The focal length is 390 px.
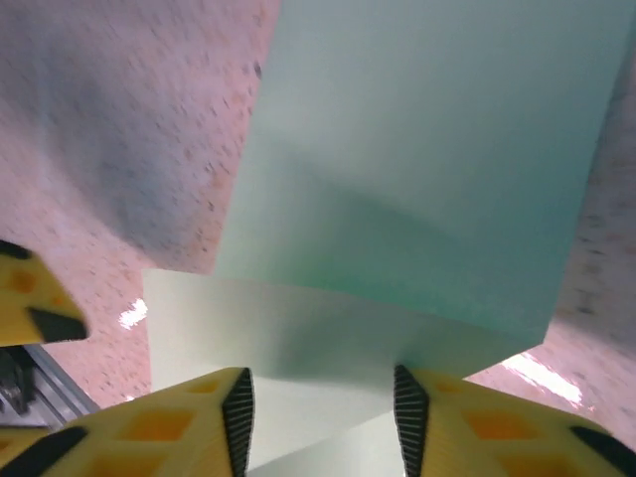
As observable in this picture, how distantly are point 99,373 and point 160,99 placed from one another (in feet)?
0.655

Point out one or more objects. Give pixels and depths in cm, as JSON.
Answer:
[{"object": "paper", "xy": [397, 179], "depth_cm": 12.0}]

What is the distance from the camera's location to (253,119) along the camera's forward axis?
5.78 inches

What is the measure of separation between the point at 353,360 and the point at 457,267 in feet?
0.139

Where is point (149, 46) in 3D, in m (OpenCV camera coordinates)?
(-0.074, -0.085, 0.168)

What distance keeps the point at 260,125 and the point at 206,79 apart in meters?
0.033

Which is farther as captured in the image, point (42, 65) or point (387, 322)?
point (42, 65)

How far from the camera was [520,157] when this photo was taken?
4.04 inches

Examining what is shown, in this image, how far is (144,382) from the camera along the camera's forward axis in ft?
0.778

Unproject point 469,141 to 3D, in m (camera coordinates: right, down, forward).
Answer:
(0.042, -0.028, 0.108)

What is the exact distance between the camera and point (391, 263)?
0.125m

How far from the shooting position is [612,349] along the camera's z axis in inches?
4.00

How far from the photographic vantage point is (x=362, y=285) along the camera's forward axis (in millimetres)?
131

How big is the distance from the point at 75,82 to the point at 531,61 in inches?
8.49

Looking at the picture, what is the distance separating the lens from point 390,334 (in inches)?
3.86

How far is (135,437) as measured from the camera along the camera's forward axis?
66 mm

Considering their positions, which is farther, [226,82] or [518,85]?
[226,82]

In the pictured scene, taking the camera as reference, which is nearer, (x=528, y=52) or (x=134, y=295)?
(x=528, y=52)
